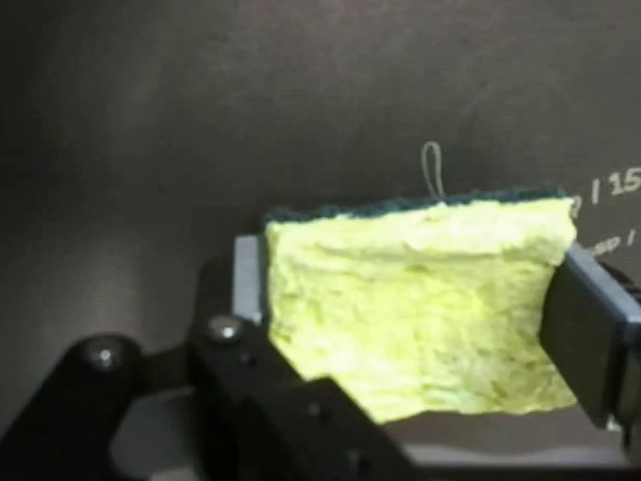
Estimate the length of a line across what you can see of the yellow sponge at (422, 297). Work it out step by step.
Actual size ≈ 4.4 cm
Endpoints: (417, 204), (430, 411)
Apparent size = sqrt((430 - 417)^2 + (411 - 204)^2) = 207 px
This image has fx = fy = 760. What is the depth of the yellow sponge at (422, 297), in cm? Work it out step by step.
Depth = focal length * actual size / apparent size = 760 * 4.4 / 207 = 16.2 cm
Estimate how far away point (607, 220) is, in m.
0.18
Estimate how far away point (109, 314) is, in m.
0.18
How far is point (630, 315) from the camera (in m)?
0.13
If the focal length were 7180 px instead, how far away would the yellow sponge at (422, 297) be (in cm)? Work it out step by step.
Depth = focal length * actual size / apparent size = 7180 * 4.4 / 207 = 152.6 cm
